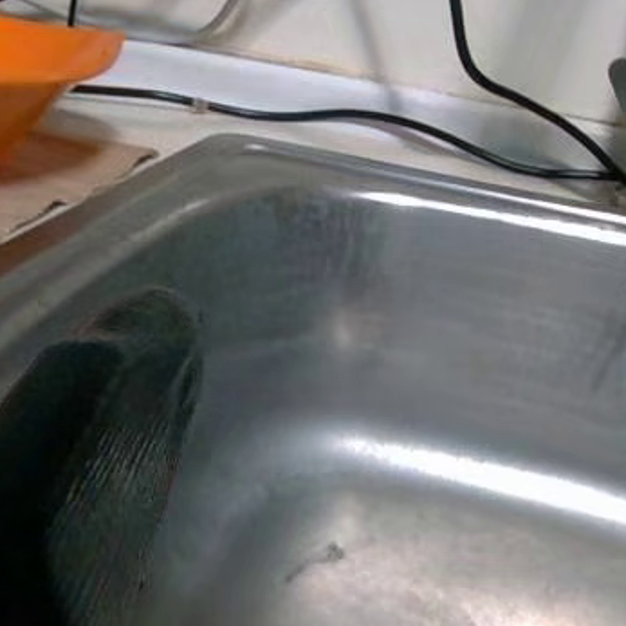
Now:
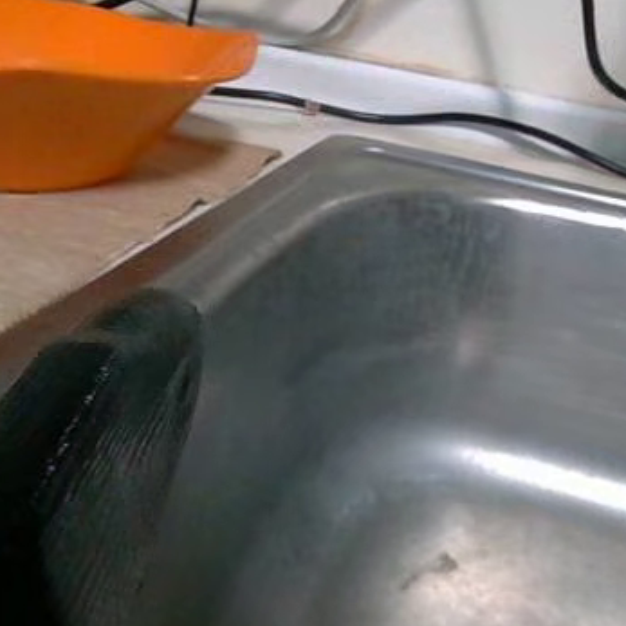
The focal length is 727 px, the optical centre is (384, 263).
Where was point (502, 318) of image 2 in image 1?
[387, 310]
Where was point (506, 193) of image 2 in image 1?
[386, 188]
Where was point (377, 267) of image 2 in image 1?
[255, 264]
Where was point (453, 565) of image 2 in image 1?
[340, 555]
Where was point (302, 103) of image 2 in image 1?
[189, 102]
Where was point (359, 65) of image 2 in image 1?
[250, 63]
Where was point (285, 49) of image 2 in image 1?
[175, 47]
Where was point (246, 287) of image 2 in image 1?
[96, 287]
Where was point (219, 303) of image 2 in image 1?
[64, 303]
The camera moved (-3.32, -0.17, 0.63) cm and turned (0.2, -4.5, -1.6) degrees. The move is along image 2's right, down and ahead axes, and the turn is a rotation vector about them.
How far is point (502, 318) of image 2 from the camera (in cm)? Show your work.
Match in image 1: (387, 310)
Lens distortion: small
With the camera's turn undone = (387, 310) rotated by (-0.2, 4.5, 1.6) degrees = (443, 314)
Parallax in x = 443 - 502 = -59 px
Pixels from centre = 443 - 384 = 59 px
Depth = (focal length · move right - pixels from centre · move ahead) / parallax = (727 · (-3.32) - 59 · 0.63) / (-59) = (-2413.64 - 37.17) / (-59) = -2450.81 / (-59) = 41.5 cm
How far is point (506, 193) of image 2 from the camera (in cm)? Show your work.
Match in image 1: (386, 188)
Lens distortion: small
With the camera's turn undone = (386, 188) rotated by (-0.2, 4.5, 1.6) degrees = (445, 191)
Parallax in x = 445 - 506 = -61 px
Pixels from centre = 445 - 384 = 61 px
Depth = (focal length · move right - pixels from centre · move ahead) / parallax = (727 · (-3.32) - 61 · 0.63) / (-61) = (-2413.64 - 38.43) / (-61) = -2452.07 / (-61) = 40.2 cm
